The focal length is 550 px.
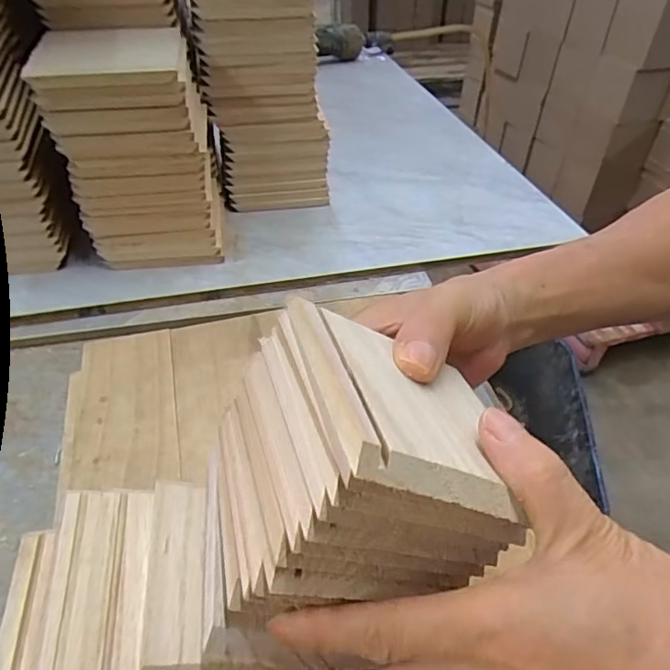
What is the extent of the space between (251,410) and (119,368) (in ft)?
0.66

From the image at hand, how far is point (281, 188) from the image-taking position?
1.776ft

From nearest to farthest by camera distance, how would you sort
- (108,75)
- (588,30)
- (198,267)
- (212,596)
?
(212,596) < (108,75) < (198,267) < (588,30)

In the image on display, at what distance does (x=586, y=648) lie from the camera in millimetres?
160

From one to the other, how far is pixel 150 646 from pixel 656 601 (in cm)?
18.1

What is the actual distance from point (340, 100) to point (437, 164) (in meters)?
0.24

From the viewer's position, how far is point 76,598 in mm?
237

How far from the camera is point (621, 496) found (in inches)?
43.93

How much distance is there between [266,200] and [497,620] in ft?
1.48

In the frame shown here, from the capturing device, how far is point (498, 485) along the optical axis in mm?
188

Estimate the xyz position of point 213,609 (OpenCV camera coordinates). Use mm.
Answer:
(-47, 106, 213)

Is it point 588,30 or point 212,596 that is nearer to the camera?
point 212,596

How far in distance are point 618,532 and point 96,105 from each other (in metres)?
0.39

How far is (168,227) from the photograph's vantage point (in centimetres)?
44.9

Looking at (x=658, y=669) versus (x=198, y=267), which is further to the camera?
(x=198, y=267)

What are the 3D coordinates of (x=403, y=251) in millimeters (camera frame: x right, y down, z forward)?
(62, -76, 497)

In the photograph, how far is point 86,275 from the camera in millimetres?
458

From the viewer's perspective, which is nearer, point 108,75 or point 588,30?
point 108,75

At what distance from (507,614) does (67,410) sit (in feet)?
1.00

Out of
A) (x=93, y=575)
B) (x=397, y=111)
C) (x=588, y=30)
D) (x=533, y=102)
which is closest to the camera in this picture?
(x=93, y=575)

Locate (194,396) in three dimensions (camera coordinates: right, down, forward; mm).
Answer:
(-96, 42, 376)

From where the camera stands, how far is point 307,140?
0.52m

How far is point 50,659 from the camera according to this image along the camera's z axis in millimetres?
217
